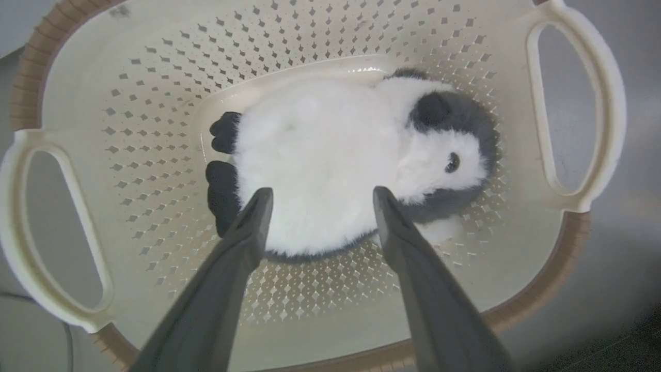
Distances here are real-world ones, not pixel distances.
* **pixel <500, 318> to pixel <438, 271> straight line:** 12.6 centimeters
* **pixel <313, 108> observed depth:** 17.3 centimeters
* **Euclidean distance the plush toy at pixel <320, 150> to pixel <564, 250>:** 16.1 centimeters
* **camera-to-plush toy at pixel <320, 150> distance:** 17.1 centimeters
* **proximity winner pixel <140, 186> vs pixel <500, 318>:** pixel <500, 318>
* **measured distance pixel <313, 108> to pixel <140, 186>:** 14.7 centimeters
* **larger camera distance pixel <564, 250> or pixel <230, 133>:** pixel <230, 133>
